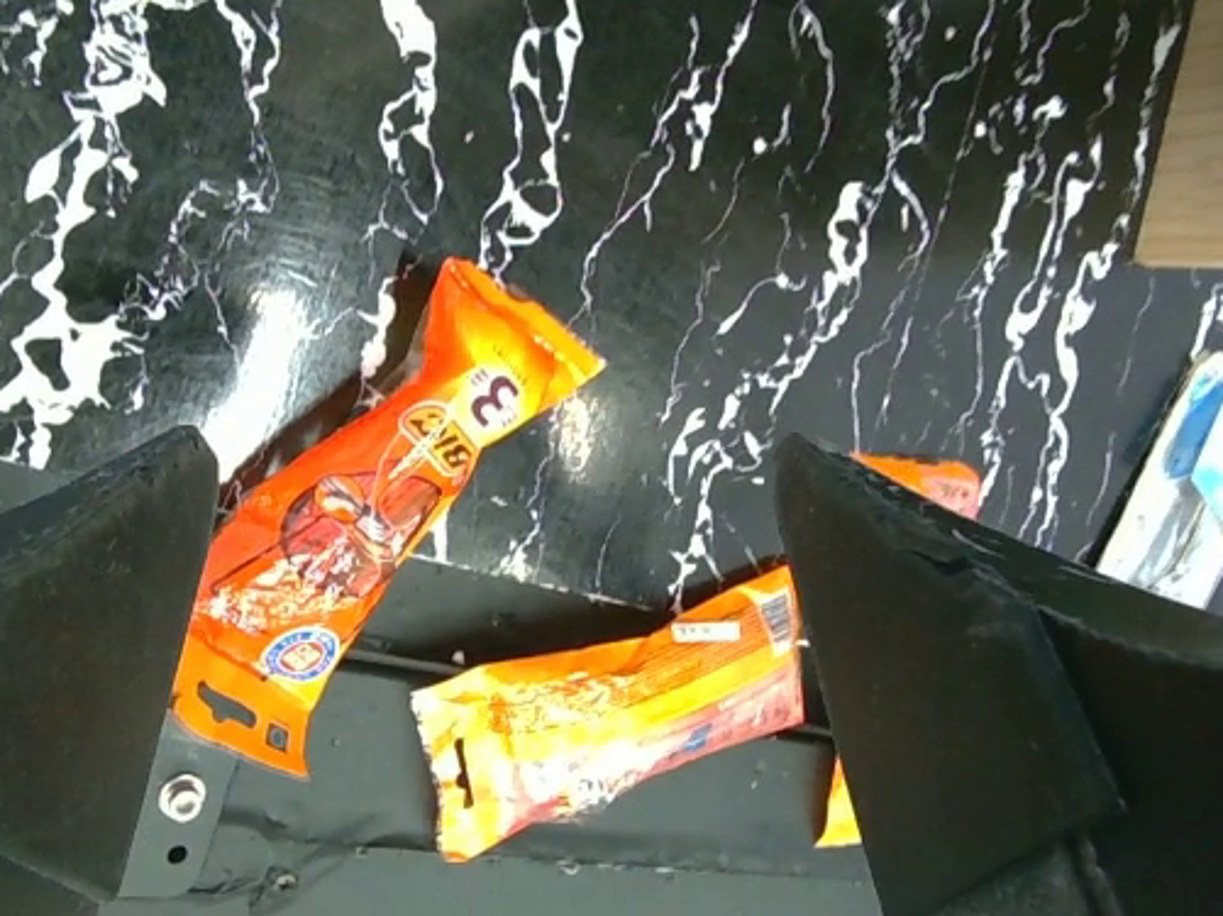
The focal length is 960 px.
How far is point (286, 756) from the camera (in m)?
0.301
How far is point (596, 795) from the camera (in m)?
0.359
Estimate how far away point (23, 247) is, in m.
0.278
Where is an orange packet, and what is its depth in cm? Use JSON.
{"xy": [306, 555], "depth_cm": 29.2}
